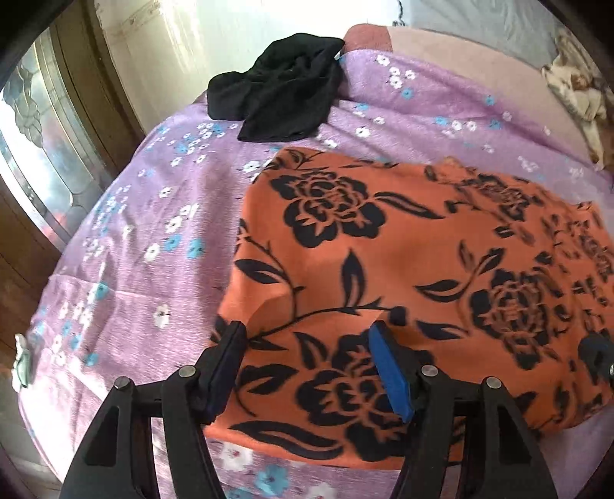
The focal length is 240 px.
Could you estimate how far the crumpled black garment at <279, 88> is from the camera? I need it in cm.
The crumpled black garment at <279, 88> appears at a camera distance of 31 cm.
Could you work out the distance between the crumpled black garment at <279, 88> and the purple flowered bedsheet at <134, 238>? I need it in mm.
The distance separating the crumpled black garment at <279, 88> and the purple flowered bedsheet at <134, 238> is roughly 315 mm.
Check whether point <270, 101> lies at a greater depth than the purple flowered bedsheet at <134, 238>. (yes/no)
Yes
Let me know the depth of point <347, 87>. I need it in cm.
The camera sees point <347, 87> at a depth of 36 cm.
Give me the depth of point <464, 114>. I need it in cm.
The distance between the lens and point <464, 114> is 31 cm.
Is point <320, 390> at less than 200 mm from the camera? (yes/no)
Yes
